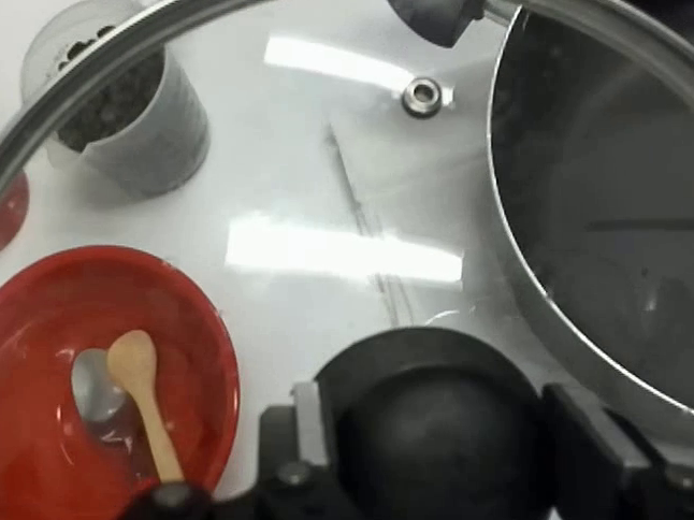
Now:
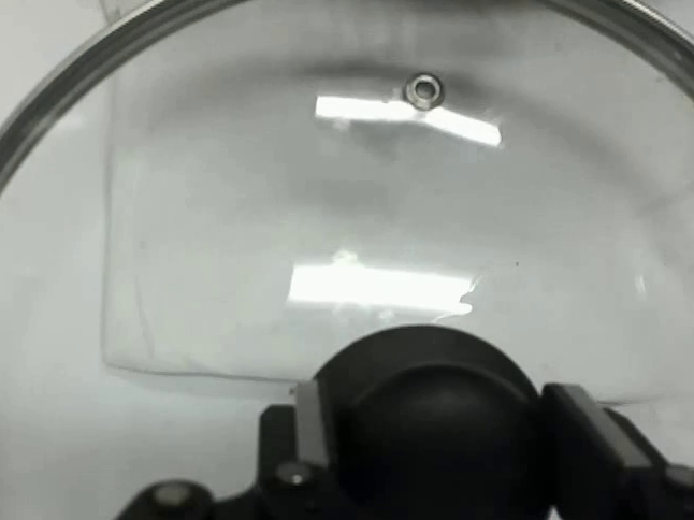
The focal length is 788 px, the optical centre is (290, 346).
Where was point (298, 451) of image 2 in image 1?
on the gripper
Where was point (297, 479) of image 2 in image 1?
on the gripper
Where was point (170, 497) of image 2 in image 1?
on the gripper
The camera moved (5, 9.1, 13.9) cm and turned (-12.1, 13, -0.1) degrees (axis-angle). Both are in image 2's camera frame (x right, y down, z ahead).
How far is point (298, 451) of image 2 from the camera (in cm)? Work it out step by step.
Same point in image 1: it moves with the camera, so can't triangulate
Depth by eye: about 13.7 cm
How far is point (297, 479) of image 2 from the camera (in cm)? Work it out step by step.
Same point in image 1: it moves with the camera, so can't triangulate
Depth by eye: about 12.5 cm
